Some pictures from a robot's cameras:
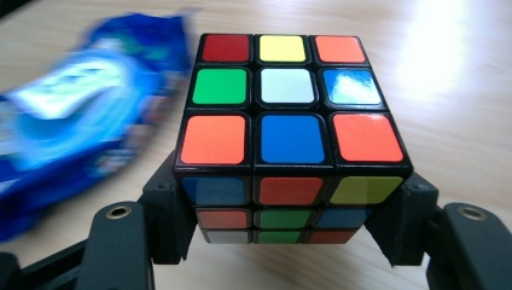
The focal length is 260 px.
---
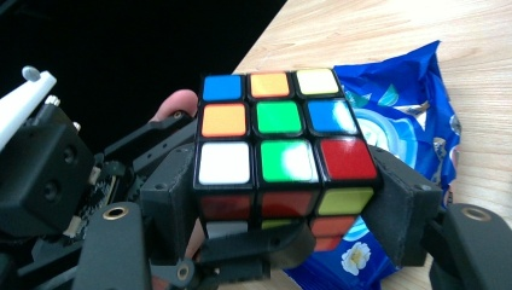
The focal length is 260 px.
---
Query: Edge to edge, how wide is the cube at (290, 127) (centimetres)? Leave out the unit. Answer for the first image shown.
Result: 5.7
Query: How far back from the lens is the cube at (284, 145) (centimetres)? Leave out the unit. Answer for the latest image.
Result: 7.9
